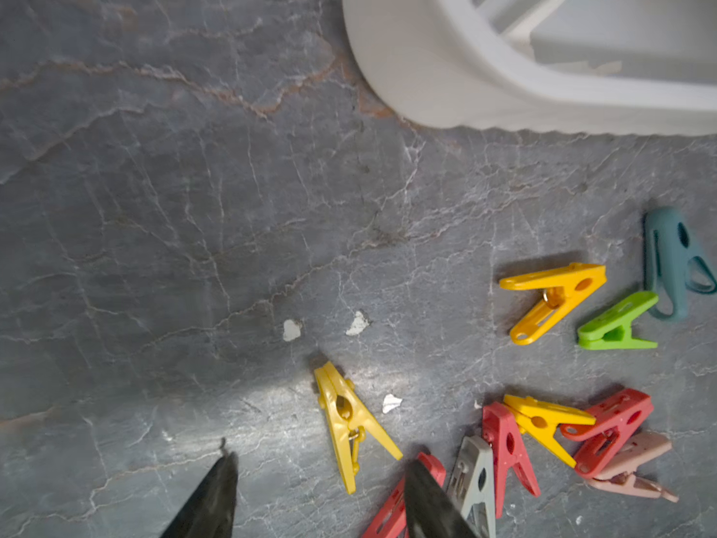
Input: How far off is the storage box at <448, 86> from the hand's fingertips in cm? Tell me briefly.
Output: Distance is 11.1 cm.
Input: Lateral offset, tool tip to the yellow clothespin at <347, 423> in cm? Tell me briefly.
Output: Around 1.3 cm to the right.
Input: Distance from the jaw tips to the yellow clothespin at <347, 423> along the approach axis in cm? Tell me briefly.
Output: 3.5 cm from the fingertips.
